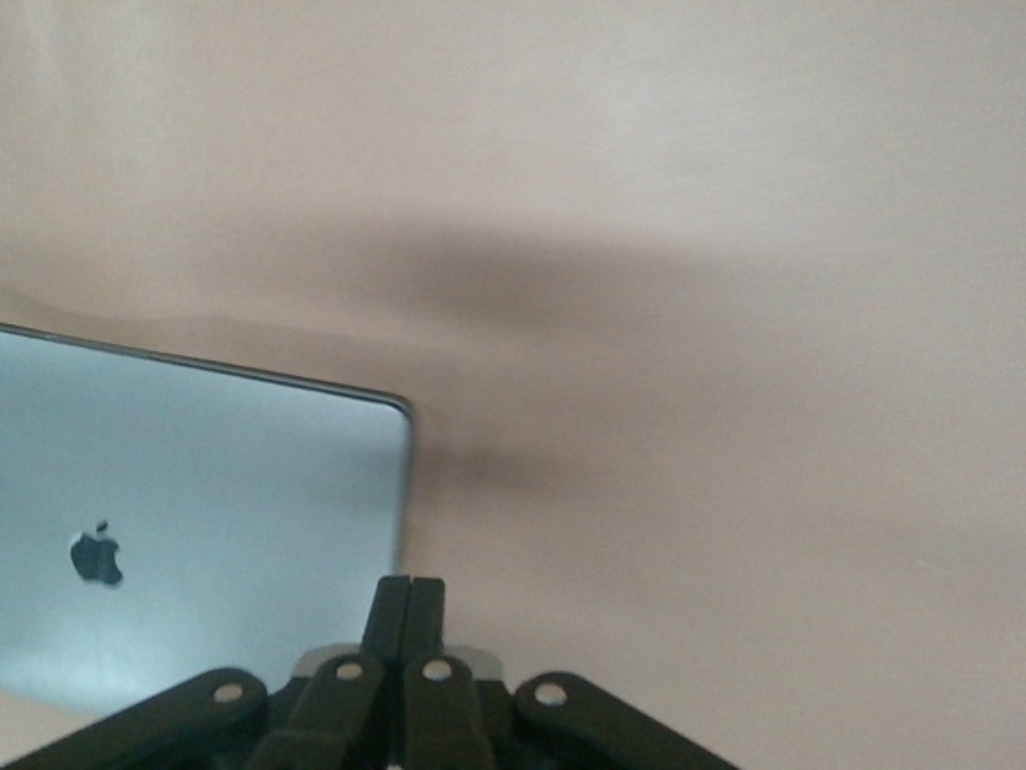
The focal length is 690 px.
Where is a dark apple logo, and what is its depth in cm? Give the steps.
Location: (93, 553)
Edges: (85, 533), (110, 584)
Span in the image = sqrt((110 - 85)^2 + (584 - 533)^2) = 57 px
True span: about 2.9 cm
Depth = focal length * true span / span in the image = 690 * 2.9 / 57 = 35.1 cm
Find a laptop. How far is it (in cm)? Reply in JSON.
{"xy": [118, 523], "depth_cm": 34.0}
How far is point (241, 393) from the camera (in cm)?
30.9
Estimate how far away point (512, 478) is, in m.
0.306
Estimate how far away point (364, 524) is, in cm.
31.5
